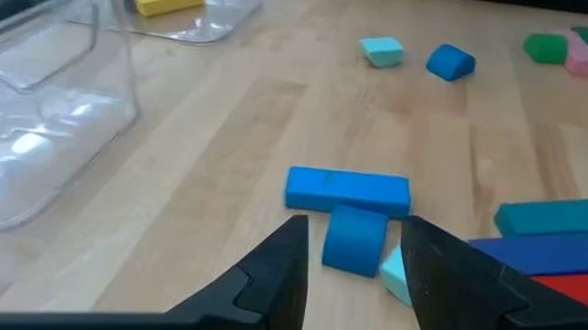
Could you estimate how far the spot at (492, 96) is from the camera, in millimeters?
About 339 millimeters from the camera.
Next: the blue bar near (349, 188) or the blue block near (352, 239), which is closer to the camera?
Looks like the blue block.
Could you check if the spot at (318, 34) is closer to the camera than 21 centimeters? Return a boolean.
false
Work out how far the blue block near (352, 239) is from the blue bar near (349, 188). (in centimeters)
Roughly 4.0 centimeters in a straight line.
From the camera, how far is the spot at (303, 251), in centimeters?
8.9 centimeters or so.
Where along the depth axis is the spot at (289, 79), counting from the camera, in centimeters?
Roughly 35.9 centimeters.
